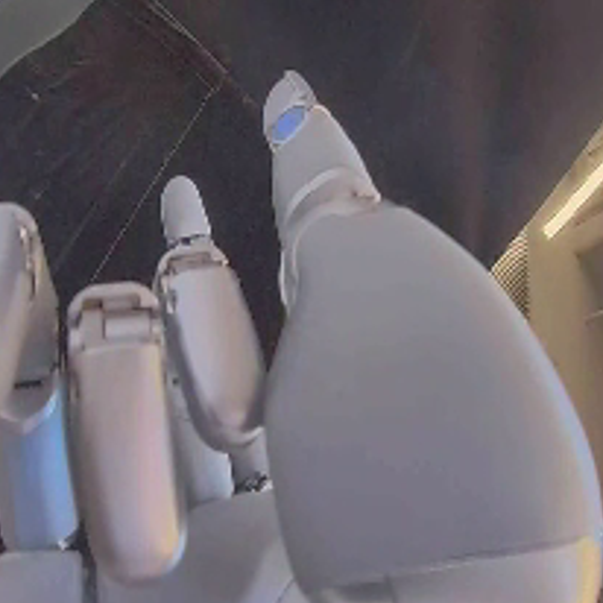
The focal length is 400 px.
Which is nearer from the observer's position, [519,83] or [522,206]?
[519,83]

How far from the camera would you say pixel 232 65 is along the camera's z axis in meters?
0.845

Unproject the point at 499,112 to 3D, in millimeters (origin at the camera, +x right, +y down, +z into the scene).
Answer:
(576, -428, 1005)

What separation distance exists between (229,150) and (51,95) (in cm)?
39.9

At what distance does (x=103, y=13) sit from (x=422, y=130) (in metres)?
0.843

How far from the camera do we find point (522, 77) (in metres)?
0.943

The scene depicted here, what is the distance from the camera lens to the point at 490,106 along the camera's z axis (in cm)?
99.5

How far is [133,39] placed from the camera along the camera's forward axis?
0.692 m

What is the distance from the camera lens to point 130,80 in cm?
70.6

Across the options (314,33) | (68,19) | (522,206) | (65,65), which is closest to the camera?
(68,19)

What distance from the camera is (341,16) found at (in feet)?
2.783

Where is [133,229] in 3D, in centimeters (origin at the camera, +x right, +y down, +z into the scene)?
(-34.4, -11.3, 75.8)

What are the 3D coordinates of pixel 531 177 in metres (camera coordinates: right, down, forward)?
(0.748, -0.310, 1.128)

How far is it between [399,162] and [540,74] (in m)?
0.474

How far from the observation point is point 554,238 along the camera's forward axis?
2.236m

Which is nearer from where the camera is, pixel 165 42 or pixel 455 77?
pixel 165 42

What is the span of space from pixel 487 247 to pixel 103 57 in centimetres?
124.5

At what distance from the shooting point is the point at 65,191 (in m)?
0.672

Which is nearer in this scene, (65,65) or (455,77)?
(65,65)

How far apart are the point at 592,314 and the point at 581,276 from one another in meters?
0.241

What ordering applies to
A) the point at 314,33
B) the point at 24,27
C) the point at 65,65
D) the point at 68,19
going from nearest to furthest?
the point at 24,27 < the point at 68,19 < the point at 65,65 < the point at 314,33

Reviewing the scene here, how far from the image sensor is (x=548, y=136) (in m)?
1.042

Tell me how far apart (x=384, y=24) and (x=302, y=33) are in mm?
208
